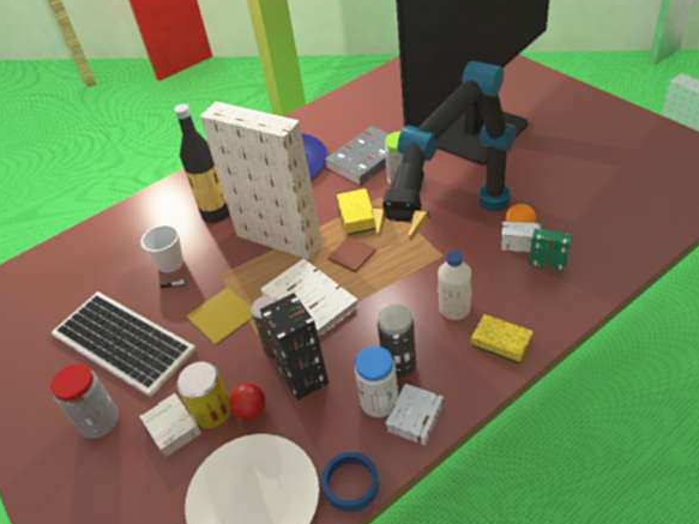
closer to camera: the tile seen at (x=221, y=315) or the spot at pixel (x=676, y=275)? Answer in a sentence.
The tile seen at (x=221, y=315) is closer.

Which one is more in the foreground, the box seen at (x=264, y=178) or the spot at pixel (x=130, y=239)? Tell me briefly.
The box seen at (x=264, y=178), by the look of it.

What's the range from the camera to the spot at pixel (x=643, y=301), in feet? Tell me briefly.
7.8ft.

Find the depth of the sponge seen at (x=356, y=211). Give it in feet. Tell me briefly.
Looks like 5.1ft.

